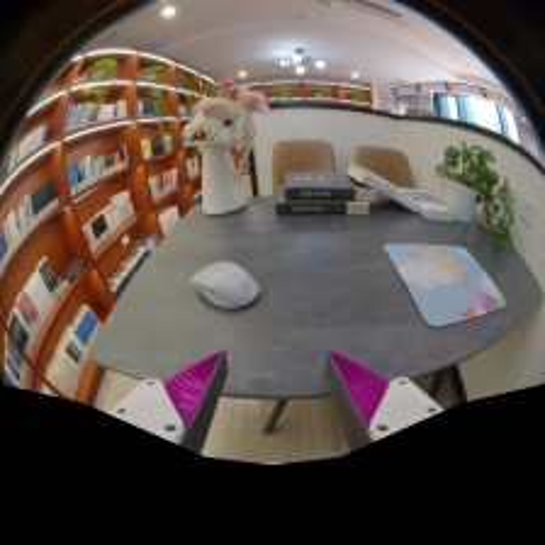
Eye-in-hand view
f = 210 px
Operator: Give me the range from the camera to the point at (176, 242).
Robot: 454 millimeters
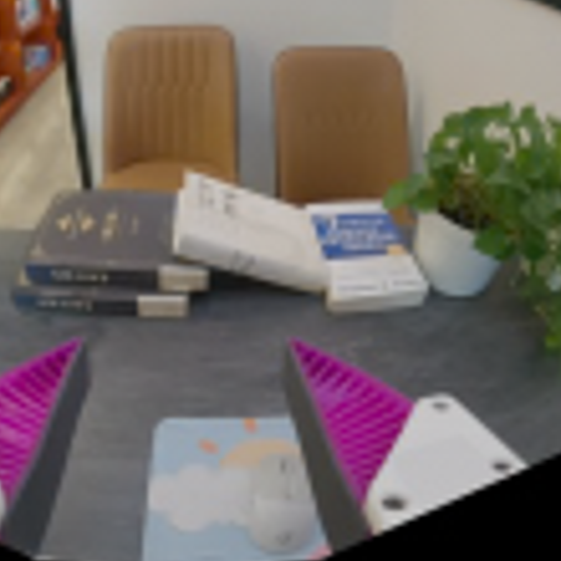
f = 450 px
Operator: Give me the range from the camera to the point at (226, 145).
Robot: 1316 millimeters
